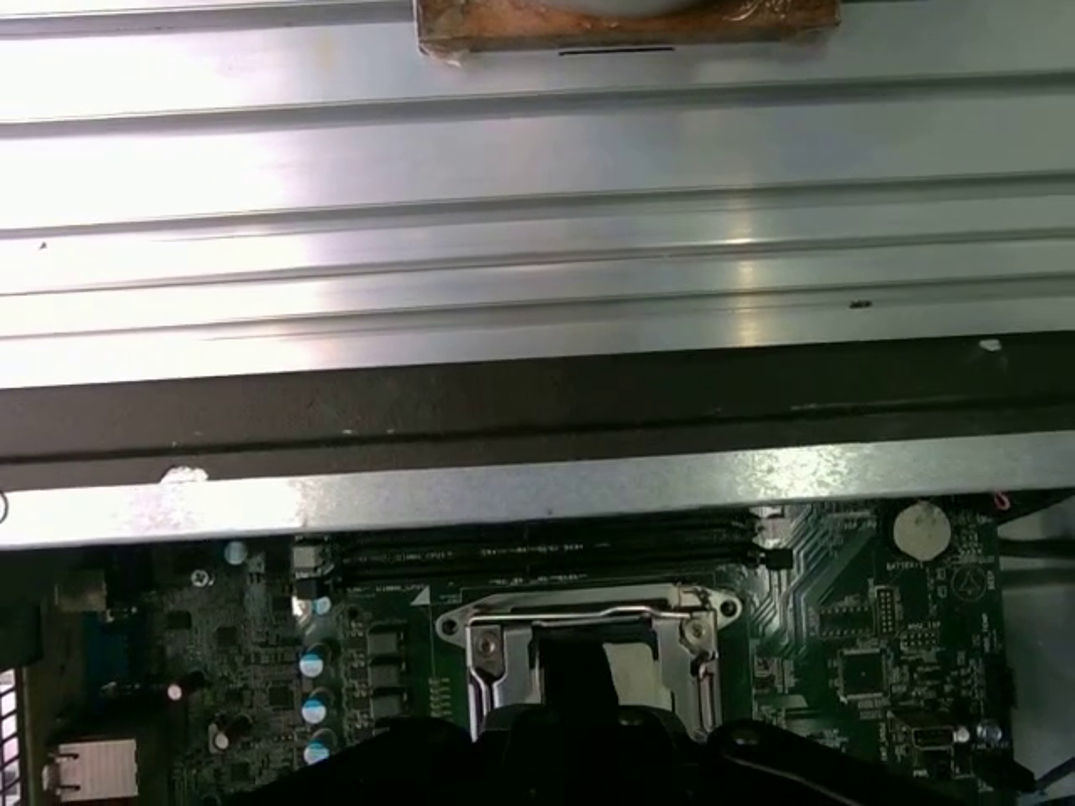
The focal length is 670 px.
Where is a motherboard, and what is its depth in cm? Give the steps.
Position in the image: (842, 625)
Opposite edges: (86, 654), (1003, 652)
Apparent size = √((1003 − 86)² + (654 − 652)²) = 917 px
Physical size ≈ 30.5 cm
Distance from the camera = focal length × physical size ÷ apparent size = 670 × 30.5 ÷ 917 = 22.3 cm
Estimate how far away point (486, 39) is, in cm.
24.3
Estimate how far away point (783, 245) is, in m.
0.260
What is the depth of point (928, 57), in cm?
25.4
